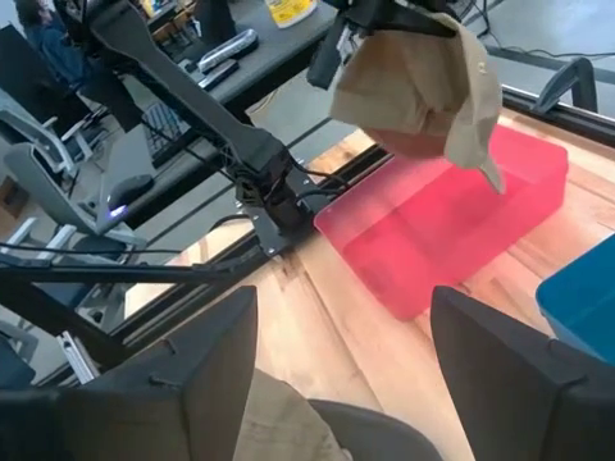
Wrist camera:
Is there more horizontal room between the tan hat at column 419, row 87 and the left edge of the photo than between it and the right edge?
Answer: yes
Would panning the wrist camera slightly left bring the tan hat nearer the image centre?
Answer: no
